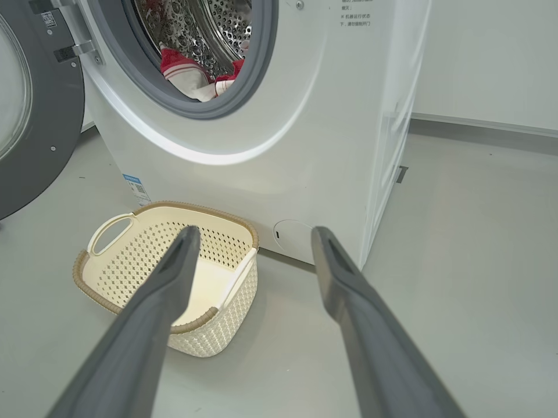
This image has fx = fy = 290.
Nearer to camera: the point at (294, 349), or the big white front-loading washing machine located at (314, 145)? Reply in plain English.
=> The nearer to the camera, of the point at (294, 349) and the big white front-loading washing machine located at (314, 145), is the big white front-loading washing machine located at (314, 145).
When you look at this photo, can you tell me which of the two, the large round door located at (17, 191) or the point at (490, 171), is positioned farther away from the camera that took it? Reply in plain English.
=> Comparing the large round door located at (17, 191) with the point at (490, 171), the object at greater depth is the point at (490, 171).
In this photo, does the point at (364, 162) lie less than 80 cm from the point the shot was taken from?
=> yes
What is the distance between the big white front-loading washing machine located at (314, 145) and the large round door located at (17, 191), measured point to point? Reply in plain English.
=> As the crow flies, the big white front-loading washing machine located at (314, 145) to the large round door located at (17, 191) is 48.1 cm.
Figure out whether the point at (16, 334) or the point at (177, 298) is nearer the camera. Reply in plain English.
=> Looking at the point at (177, 298) and the point at (16, 334), the camera sits closer to the point at (177, 298).
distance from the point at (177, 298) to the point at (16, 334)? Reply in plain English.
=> The point at (16, 334) lies at a distance from the point at (177, 298) of about 70.9 cm.
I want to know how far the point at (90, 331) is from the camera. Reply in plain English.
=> The distance between the camera and the point at (90, 331) comes out to 51.6 cm.
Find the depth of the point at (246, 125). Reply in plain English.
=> Measured from the camera, the point at (246, 125) is 46.1 cm away.
